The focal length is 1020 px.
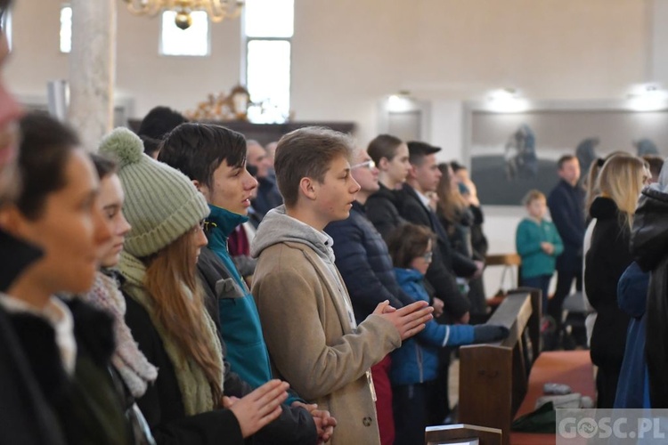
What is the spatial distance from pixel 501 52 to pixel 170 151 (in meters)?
13.6

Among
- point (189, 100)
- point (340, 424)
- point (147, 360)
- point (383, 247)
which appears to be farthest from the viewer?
point (189, 100)

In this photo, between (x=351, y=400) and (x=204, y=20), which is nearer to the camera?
(x=351, y=400)

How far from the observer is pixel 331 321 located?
3.27 m

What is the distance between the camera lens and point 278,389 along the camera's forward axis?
8.63 ft

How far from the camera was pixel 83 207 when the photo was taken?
139 cm

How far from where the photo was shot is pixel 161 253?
252 cm

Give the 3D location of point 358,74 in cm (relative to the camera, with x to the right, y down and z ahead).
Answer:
(40, -240, 1645)

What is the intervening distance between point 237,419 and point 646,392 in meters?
1.98

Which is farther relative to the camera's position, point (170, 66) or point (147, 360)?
point (170, 66)

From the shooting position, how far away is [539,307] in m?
8.08

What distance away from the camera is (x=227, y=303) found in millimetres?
2859

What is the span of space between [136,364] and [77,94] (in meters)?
6.25

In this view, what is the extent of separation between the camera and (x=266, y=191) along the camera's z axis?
7961mm

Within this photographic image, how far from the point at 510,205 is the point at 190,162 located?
44.2ft

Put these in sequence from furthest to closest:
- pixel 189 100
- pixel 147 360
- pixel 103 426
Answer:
pixel 189 100
pixel 147 360
pixel 103 426

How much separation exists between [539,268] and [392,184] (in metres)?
6.20

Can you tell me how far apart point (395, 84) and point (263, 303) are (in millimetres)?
13482

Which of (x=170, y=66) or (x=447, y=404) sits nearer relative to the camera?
(x=447, y=404)

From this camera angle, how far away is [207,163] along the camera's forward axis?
3.04 m

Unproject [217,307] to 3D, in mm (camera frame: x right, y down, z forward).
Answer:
(-320, 234, 2801)

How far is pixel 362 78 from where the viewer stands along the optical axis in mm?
16438

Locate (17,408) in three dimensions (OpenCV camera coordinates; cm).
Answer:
(-37, 22, 119)
